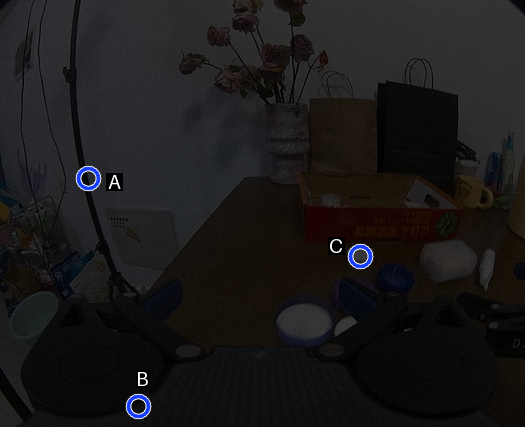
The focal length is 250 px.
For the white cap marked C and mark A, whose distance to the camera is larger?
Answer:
mark A
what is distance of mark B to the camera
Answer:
3.5 cm
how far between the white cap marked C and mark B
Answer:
34.8 cm
